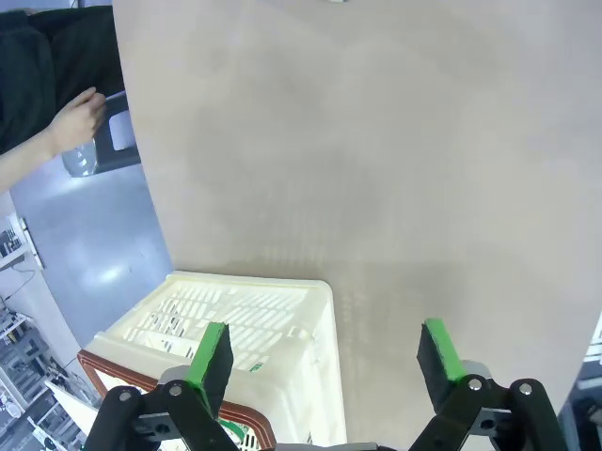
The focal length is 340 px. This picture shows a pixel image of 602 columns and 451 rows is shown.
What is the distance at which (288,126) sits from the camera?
0.343 m

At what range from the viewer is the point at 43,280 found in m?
2.603

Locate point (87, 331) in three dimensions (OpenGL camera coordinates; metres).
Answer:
(-1.891, -0.884, -2.543)

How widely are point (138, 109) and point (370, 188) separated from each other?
311 millimetres

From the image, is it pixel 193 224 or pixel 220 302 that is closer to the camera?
pixel 220 302

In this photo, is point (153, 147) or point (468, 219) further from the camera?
point (153, 147)

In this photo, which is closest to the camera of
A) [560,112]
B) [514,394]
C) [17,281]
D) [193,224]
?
[514,394]

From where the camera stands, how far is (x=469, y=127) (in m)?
0.284

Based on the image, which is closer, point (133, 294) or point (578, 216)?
point (578, 216)

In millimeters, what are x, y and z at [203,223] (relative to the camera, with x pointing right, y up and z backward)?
(-124, 12, -433)

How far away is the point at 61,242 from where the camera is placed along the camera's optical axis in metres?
2.132

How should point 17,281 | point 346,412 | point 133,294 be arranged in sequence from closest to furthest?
point 346,412 → point 133,294 → point 17,281

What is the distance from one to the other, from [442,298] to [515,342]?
125 mm

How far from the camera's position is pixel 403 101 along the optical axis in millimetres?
296

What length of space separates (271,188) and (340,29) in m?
0.187

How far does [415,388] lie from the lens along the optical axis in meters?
0.435

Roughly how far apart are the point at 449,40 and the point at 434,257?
22.3 centimetres

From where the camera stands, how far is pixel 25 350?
3262 mm

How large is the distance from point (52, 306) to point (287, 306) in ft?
11.547

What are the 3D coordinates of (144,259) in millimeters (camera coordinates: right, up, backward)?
(-893, -160, -1830)

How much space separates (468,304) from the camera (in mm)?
356

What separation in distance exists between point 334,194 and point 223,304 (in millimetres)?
185

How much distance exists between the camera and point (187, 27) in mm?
329
